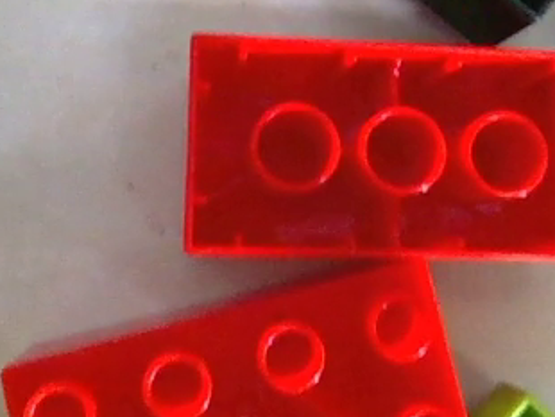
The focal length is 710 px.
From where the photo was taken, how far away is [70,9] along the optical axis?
0.390 feet

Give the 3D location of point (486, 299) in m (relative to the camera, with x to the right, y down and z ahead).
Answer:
(0.037, 0.016, 0.127)

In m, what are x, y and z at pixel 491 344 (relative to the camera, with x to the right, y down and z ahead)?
(0.037, 0.024, 0.127)

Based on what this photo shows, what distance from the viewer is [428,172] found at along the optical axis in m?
0.104

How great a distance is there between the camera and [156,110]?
121 mm

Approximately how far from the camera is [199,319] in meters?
0.100

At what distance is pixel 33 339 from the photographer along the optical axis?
0.117 meters

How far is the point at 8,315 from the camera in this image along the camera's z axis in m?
0.116

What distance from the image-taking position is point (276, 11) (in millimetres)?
124

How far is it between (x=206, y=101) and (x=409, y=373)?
1.91 inches

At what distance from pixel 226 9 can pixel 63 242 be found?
49mm

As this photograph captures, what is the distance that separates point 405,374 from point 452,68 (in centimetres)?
4.5

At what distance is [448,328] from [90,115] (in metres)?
0.072

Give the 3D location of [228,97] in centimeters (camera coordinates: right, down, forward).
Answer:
(-0.7, -1.6, 10.3)

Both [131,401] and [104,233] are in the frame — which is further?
[104,233]

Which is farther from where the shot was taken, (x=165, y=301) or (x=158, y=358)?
(x=165, y=301)

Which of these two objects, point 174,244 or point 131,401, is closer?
point 131,401

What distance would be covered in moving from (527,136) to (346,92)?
0.028 m

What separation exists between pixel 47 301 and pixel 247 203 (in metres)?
0.040

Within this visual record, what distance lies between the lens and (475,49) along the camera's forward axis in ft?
0.339

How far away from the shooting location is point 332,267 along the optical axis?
0.399 ft
